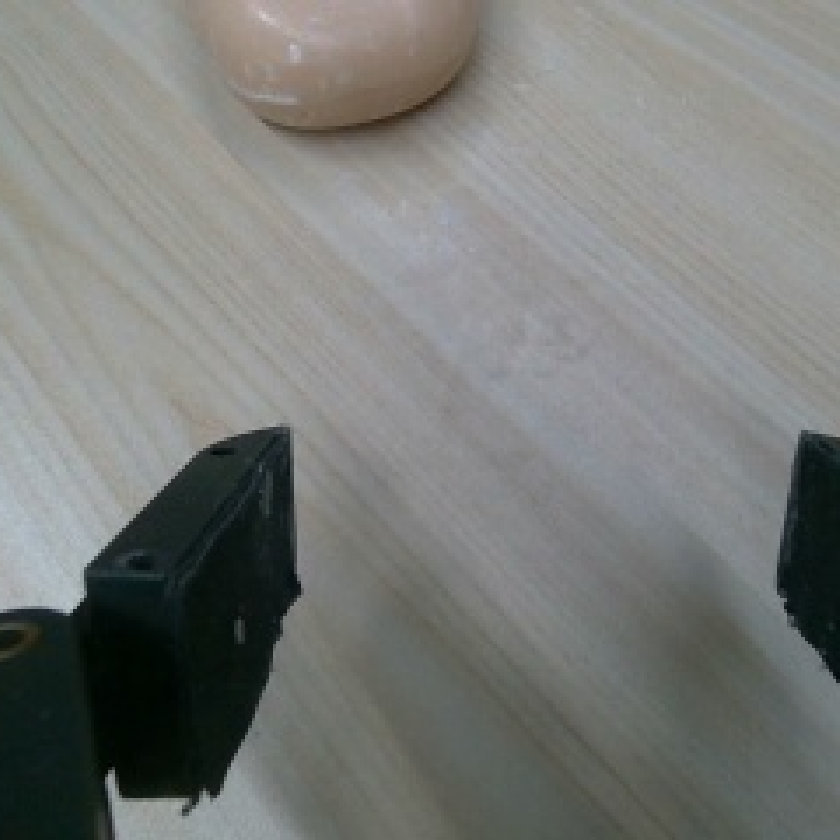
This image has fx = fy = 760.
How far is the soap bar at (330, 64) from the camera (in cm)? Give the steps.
Real size ≈ 4.4 cm
Edge pixels: (222, 64), (463, 64)
Size in pixels = 463 - 222 = 241 px
Distance from the camera = focal length * real size / size in pixels = 760 * 4.4 / 241 = 13.9 cm
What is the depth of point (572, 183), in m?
0.144
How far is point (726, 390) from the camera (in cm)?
12.8
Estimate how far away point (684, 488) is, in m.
0.124
